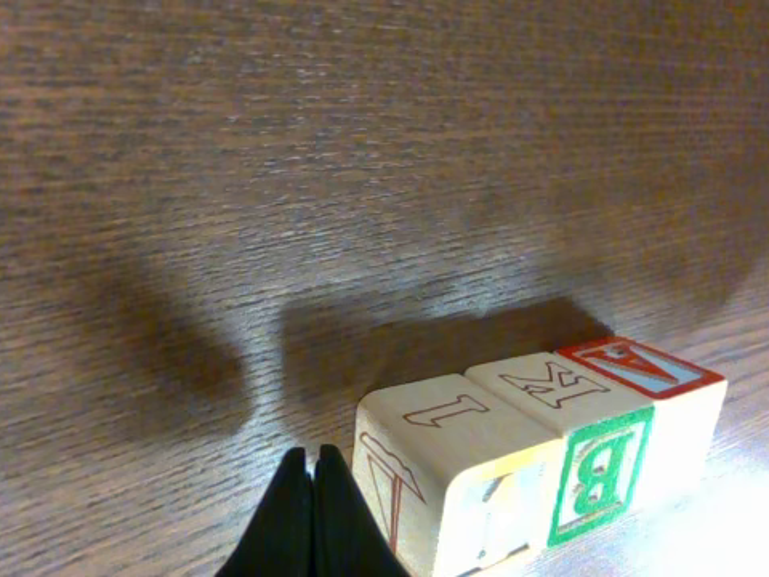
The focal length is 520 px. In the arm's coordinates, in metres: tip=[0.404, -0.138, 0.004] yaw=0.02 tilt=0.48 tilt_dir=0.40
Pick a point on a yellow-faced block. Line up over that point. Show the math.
Yellow-faced block: pixel (439, 470)
Spot straight below the gripper: (281, 432)
Gap right in the picture ≈ 0.020 m
Gap up in the picture ≈ 0.002 m
Picture right, in the arm's axes = (cos(yaw), sin(yaw)) = (cos(0.02), sin(0.02)) = (1.000, 0.020)
Picture up, in the arm's axes = (-sin(yaw), cos(yaw)) = (-0.020, 1.000)
Move = gap right · picture right + gap up · picture up = 0.020 · (1.000, 0.020) + 0.002 · (-0.020, 1.000) = (0.020, 0.002) m
Target = tip + move = (0.404, -0.138) + (0.020, 0.002) = (0.424, -0.136) m
Distance to move = √(0.020² + 0.002²) = 0.02010 m
Lined up to begin with (within 0.02 m)? 0.02010 ≥ 0.02, so no
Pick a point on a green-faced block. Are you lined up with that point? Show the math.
Green-faced block: pixel (599, 472)
Spot straight below the gripper: (281, 432)
Gap right in the picture ≈ 0.063 m
Gap up in the picture ≈ -0.009 m
Picture right, in the arm's axes = (cos(yaw), sin(yaw)) = (cos(0.02), sin(0.02)) = (1.000, 0.020)
Picture up, in the arm's axes = (-sin(yaw), cos(yaw)) = (-0.020, 1.000)
Move = gap right · picture right + gap up · picture up = 0.063 · (1.000, 0.020) + (-0.009) · (-0.020, 1.000) = (0.063, -0.008) m
Target = tip + move = (0.404, -0.138) + (0.063, -0.008) = (0.467, -0.146) m
Distance to move = √(0.063² + (-0.008)²) = 0.064 m
Lined up (within 0.02 m)? 0.064 ≥ 0.02, so no
